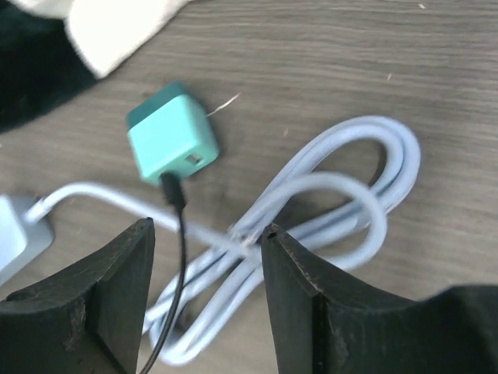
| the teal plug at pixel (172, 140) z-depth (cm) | 19.3 |
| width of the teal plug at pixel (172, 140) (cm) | 4.5 |
